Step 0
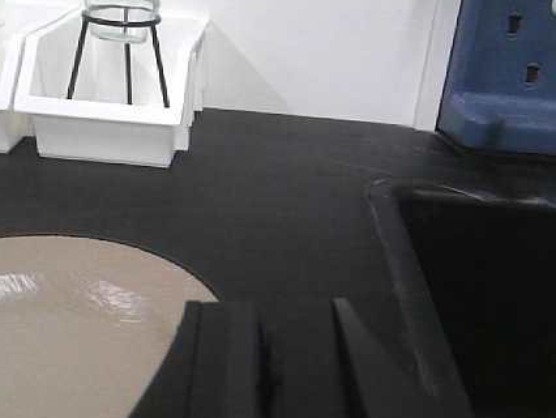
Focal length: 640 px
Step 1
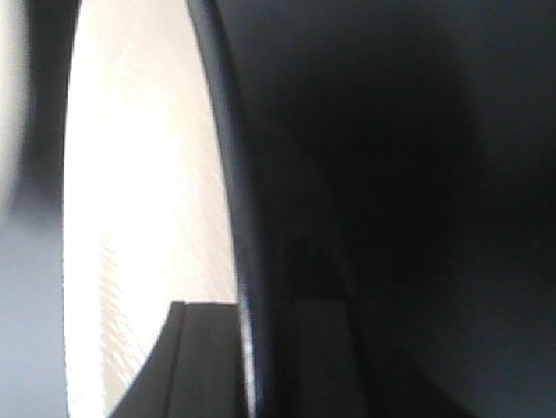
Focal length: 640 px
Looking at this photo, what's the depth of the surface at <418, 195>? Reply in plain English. Estimated at 21.5 centimeters.
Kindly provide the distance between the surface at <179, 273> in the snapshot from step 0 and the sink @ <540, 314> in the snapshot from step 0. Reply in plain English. Best guess: 45.6 centimeters.
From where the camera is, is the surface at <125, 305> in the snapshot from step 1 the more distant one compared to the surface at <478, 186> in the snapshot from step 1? yep
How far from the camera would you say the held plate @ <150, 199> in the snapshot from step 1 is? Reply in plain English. It's roughly 21.1 centimeters from the lens.
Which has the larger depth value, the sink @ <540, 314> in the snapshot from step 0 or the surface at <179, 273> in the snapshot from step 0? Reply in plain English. That's the sink @ <540, 314> in the snapshot from step 0.
